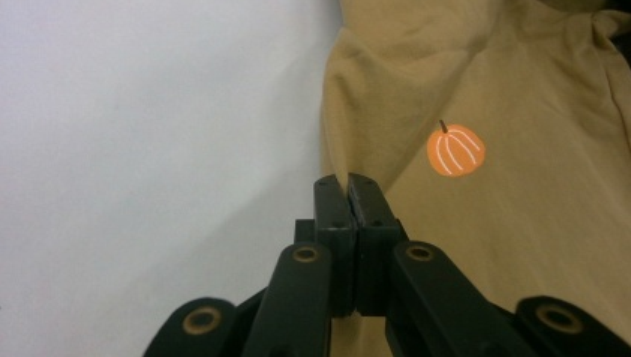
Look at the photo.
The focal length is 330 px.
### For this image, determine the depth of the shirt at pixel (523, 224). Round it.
0.12 metres

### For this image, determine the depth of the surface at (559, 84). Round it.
0.16 metres

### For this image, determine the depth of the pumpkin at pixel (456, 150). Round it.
0.13 metres

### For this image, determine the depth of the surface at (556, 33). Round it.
0.17 metres

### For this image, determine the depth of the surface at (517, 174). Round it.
0.13 metres

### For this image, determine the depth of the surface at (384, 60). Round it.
0.13 metres

